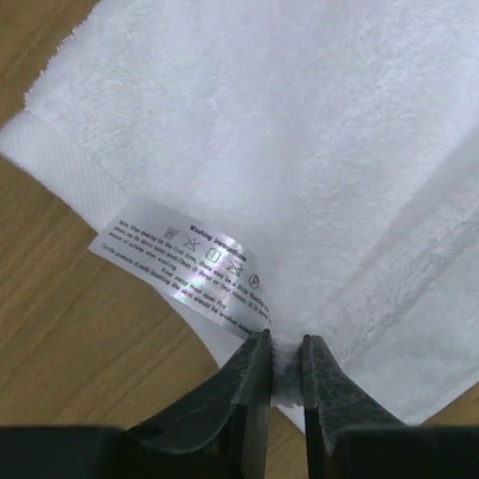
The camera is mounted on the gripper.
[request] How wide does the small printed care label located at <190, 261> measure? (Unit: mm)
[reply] Maybe 32 mm.
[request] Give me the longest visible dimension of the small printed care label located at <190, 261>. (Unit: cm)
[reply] Approximately 8 cm.
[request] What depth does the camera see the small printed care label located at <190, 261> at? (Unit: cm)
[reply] It's roughly 19 cm from the lens.
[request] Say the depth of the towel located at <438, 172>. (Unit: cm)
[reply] I'd estimate 18 cm.
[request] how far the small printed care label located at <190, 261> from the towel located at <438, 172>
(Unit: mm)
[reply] It comes to 105 mm.
